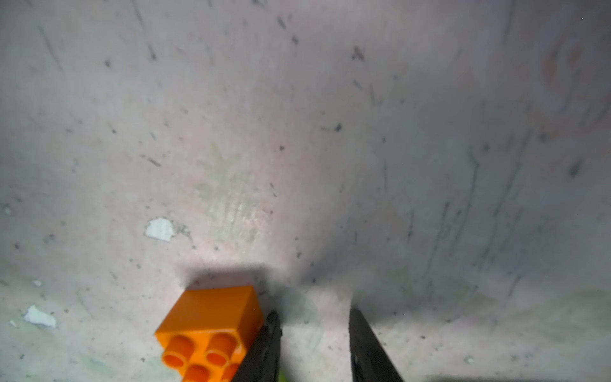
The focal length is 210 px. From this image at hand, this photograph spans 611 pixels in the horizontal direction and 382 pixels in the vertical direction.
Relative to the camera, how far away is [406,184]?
0.236 feet

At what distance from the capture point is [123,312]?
106 millimetres

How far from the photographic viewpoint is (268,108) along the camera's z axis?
0.07m

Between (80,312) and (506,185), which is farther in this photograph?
(80,312)

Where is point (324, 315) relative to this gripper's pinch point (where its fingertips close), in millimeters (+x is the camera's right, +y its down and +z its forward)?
(7, -1, 1)

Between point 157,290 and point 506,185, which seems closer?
point 506,185

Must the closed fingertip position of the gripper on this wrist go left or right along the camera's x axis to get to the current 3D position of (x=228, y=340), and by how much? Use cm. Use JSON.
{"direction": "left", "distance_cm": 2.8}

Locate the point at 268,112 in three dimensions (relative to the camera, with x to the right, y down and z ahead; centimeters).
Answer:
(-1.2, -2.4, 6.6)

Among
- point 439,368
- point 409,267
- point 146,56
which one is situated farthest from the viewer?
point 439,368

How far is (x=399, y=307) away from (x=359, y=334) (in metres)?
0.03

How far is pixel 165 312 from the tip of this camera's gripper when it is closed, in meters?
0.07

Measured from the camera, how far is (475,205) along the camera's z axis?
73mm

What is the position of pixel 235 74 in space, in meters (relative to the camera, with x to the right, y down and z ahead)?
(-0.022, -0.033, 0.063)

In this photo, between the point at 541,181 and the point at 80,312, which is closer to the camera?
the point at 541,181

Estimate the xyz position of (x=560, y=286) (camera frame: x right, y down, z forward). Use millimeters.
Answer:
(98, 32, 83)

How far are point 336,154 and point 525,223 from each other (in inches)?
2.73

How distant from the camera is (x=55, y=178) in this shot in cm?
8.0

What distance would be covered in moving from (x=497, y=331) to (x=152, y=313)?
159 mm

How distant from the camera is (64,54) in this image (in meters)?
0.06

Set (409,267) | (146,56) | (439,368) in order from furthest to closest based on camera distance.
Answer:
1. (439,368)
2. (409,267)
3. (146,56)

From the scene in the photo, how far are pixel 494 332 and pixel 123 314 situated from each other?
17.4 cm

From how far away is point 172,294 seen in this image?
99mm

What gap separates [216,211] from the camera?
0.265 feet

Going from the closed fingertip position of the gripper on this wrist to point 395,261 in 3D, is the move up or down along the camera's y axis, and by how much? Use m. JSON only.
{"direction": "up", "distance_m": 0.027}

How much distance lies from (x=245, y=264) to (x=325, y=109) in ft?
0.21

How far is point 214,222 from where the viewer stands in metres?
0.08

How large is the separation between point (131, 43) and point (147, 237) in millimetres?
64
